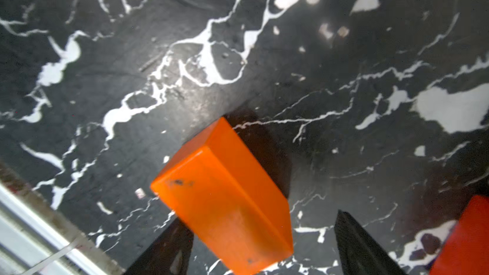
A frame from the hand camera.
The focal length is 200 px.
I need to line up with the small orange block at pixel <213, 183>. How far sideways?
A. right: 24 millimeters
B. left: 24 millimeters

B. left: 24 millimeters

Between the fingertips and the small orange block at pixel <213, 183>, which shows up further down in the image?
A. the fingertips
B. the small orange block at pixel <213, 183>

A. the fingertips

